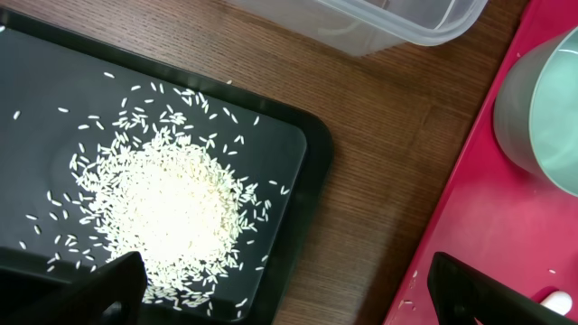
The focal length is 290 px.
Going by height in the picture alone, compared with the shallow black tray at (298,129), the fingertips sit lower.
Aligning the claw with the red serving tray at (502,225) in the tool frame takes 17.9 cm to the right and 8.1 cm down.
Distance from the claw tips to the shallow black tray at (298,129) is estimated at 13.1 cm.
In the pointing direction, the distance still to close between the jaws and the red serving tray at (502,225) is 12.6 cm.
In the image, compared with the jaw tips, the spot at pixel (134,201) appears higher.
